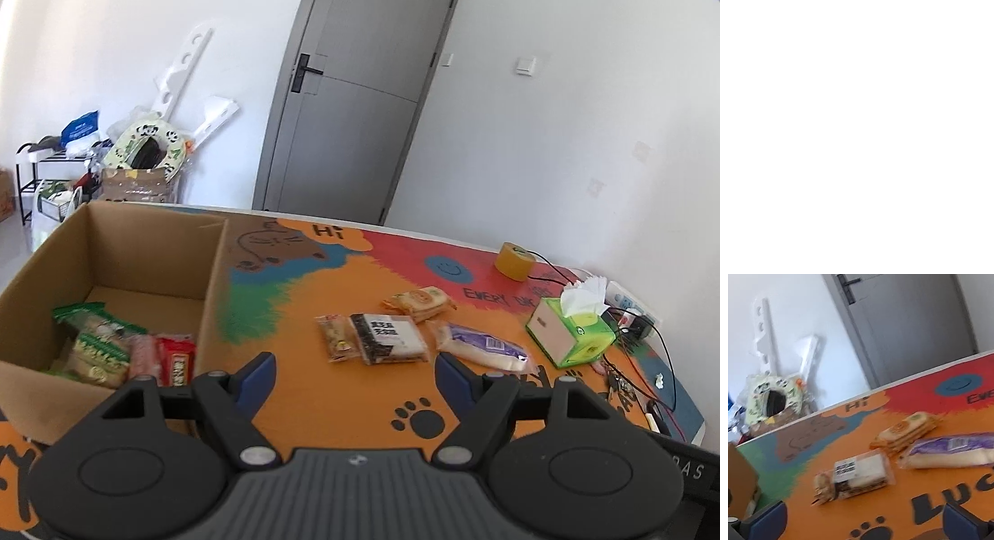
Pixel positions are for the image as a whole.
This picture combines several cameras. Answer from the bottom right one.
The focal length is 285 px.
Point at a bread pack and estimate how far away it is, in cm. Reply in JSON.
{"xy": [956, 449], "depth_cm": 30.5}
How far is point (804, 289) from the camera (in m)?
1.721
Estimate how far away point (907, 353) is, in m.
1.954
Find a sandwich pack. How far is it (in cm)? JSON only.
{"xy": [861, 474], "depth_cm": 33.4}
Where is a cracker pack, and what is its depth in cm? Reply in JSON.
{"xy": [908, 429], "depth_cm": 39.0}
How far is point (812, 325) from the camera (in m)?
1.847
